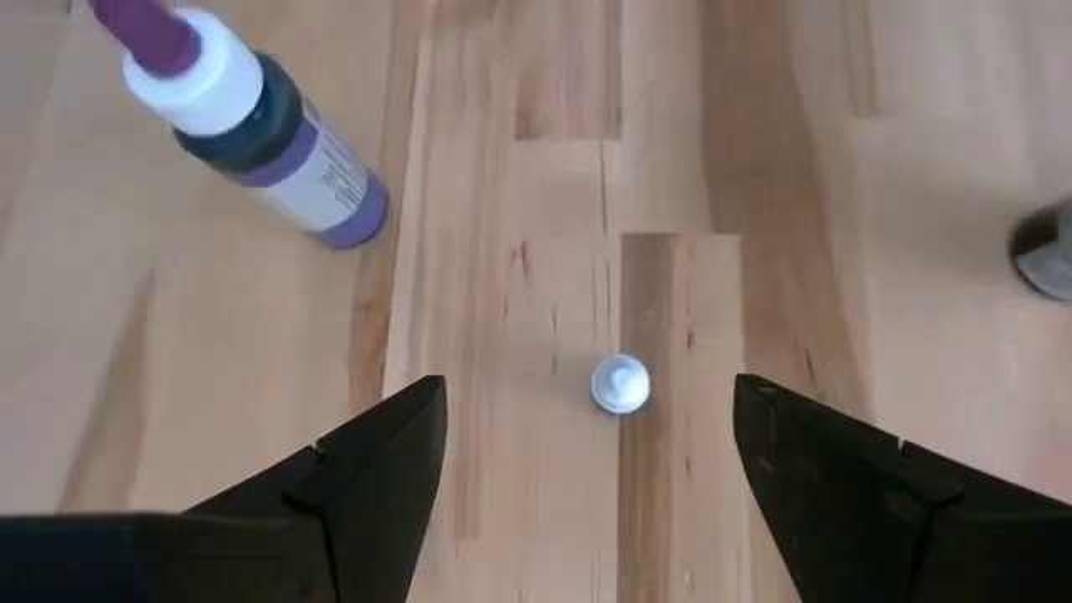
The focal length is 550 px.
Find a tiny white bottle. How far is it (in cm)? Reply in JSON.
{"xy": [620, 386], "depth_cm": 15.7}
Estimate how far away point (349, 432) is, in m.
0.078
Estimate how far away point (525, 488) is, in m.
0.191
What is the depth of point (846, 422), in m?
0.081
